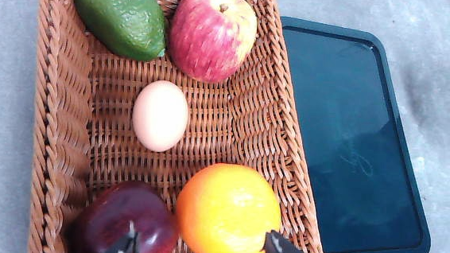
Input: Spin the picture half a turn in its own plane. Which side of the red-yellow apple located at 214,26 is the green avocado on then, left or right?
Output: right
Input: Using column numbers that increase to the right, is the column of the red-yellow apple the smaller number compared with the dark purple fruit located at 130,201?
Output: no
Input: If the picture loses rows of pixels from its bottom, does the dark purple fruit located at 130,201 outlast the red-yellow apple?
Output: no
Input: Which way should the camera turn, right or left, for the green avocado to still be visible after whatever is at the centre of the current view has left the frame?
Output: left
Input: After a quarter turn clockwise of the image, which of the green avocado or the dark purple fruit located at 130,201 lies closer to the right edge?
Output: the green avocado
